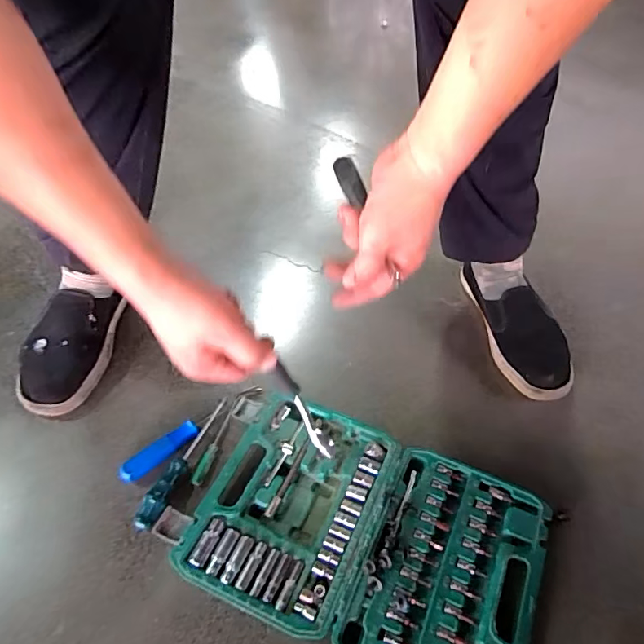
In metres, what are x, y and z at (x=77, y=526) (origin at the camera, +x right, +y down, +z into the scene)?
(-0.292, 0.248, 0.562)

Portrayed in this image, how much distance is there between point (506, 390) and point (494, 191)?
0.286m

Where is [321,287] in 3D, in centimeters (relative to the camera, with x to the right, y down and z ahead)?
(1.2, -19.9, 279.8)

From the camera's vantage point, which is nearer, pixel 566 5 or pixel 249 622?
pixel 566 5

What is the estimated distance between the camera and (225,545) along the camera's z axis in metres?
0.515

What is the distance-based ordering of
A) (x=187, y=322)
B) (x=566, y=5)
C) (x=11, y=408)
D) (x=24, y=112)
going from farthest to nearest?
1. (x=11, y=408)
2. (x=187, y=322)
3. (x=24, y=112)
4. (x=566, y=5)

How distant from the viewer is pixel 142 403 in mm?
658

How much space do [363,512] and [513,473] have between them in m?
0.223

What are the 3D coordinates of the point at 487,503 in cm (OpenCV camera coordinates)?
(20.5, 22.5, 53.5)

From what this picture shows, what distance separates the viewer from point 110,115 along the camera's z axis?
500mm

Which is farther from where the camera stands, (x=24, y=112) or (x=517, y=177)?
(x=517, y=177)

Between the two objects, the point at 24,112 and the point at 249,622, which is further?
the point at 249,622

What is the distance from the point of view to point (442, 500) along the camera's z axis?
0.539m

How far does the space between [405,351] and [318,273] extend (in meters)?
2.054

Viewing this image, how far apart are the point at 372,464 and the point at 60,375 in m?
0.436

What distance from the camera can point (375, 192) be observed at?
1.241ft

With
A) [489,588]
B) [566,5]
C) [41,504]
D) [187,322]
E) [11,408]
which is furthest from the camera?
[11,408]

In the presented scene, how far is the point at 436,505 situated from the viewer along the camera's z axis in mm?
537

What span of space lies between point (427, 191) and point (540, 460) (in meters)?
0.435

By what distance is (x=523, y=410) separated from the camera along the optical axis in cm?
64.0

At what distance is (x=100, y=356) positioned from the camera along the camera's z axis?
0.684 metres

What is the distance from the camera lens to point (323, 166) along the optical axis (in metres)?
2.785

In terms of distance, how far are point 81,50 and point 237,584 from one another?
537mm
